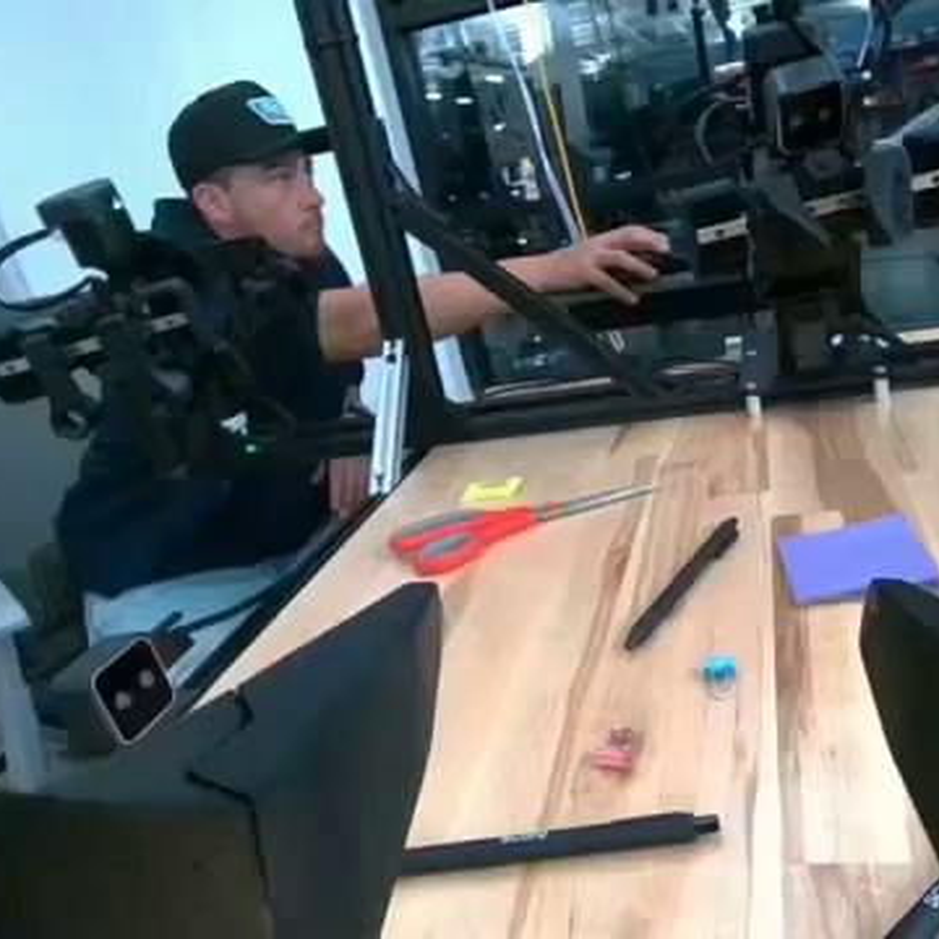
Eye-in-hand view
How far is the blue clip in front of your fingers, counting only the direction they point? Round it.
=> 25 cm
How far is the black pen located at (721,538) in front of your fingers, counting only the direction they point? Round it.
=> 38 cm
How much left-right adjustment before the fingers are lined up with the black pen located at (721,538)? Round it.
=> Right by 7 cm
